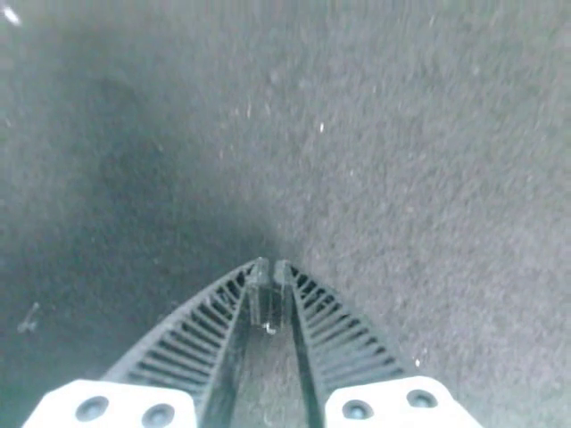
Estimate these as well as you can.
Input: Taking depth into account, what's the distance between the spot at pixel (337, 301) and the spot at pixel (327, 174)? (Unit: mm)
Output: 58 millimeters
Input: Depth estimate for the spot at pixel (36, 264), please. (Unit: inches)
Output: 5.7 inches
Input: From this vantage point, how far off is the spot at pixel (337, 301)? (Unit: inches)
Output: 4.1 inches
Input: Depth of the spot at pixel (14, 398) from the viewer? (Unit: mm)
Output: 138 millimeters
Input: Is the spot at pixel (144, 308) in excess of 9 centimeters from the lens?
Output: yes
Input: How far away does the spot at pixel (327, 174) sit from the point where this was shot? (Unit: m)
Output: 0.149 meters
